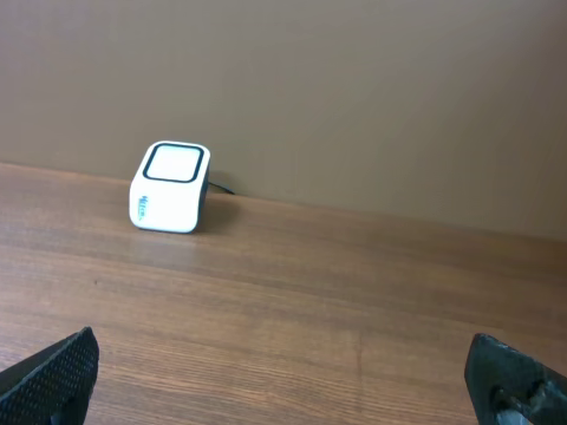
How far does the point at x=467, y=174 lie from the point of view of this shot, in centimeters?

59.3 centimeters

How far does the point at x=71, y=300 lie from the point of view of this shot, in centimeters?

36.9 centimeters

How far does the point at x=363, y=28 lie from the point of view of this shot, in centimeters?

52.0 centimeters

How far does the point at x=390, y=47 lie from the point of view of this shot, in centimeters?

52.7 centimeters

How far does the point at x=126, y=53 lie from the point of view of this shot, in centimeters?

55.8 centimeters

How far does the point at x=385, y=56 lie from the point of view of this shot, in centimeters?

53.1 centimeters

